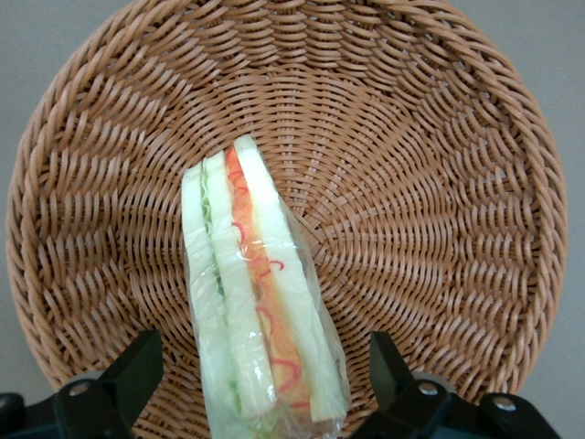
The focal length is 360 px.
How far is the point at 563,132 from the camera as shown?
242 millimetres

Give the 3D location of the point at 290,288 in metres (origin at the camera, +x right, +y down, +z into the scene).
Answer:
(-0.002, 0.026, 0.141)

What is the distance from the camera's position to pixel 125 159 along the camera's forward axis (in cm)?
21.4

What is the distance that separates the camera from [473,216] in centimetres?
22.0

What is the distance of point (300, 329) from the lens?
0.132 meters

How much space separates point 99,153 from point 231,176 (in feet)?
0.273

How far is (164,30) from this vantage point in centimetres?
17.8

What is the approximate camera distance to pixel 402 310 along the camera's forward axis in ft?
0.757

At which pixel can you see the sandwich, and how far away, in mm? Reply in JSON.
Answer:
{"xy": [257, 293], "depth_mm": 141}

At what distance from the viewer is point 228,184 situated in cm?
17.7

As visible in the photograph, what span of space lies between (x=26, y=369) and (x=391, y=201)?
26.8cm

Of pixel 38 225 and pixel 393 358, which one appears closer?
pixel 393 358

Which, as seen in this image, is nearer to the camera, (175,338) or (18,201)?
(18,201)

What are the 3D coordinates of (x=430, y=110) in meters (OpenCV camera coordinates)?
(0.081, -0.068, 0.211)

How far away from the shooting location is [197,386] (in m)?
0.229

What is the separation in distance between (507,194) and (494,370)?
0.327 feet

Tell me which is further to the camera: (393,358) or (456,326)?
(456,326)

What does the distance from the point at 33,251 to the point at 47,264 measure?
1.1 centimetres
